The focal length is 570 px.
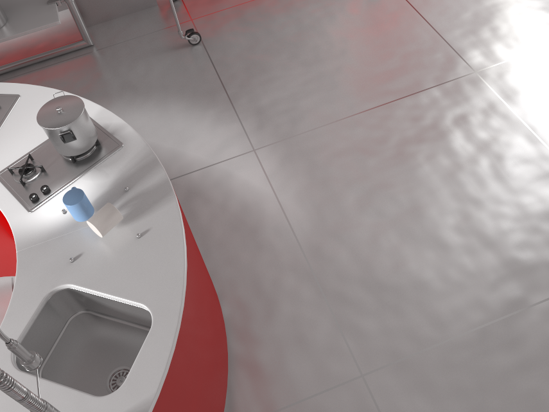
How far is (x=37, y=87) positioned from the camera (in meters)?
2.64

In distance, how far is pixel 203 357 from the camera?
210 centimetres

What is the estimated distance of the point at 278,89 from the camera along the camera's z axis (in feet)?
12.3

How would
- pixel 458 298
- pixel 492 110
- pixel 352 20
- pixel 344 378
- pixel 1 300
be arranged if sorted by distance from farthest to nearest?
pixel 352 20 > pixel 492 110 > pixel 1 300 > pixel 458 298 > pixel 344 378

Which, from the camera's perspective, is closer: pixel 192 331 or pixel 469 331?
pixel 192 331

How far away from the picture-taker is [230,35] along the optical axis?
4.16m

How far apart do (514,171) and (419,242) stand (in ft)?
2.32

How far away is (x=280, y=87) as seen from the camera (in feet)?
12.3

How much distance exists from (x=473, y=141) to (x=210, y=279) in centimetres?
174

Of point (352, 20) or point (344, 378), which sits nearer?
point (344, 378)

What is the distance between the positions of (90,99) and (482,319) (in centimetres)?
286

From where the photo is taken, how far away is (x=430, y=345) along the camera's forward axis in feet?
8.47

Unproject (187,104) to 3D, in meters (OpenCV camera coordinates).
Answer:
(-0.58, -0.67, 3.76)

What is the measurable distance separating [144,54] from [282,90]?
1139 mm

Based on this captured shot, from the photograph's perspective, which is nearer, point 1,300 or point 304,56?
point 1,300

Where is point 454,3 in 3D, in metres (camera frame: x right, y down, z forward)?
(1.29, -1.45, 4.06)

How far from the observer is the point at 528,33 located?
3.77 metres

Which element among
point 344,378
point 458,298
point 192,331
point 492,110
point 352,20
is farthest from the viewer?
point 352,20

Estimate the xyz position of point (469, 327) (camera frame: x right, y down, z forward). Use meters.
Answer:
(0.89, 0.55, 2.61)

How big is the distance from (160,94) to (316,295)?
188 centimetres

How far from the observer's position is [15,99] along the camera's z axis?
8.51 ft

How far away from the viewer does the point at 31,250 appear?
2.06 meters

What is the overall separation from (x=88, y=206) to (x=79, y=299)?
331 mm
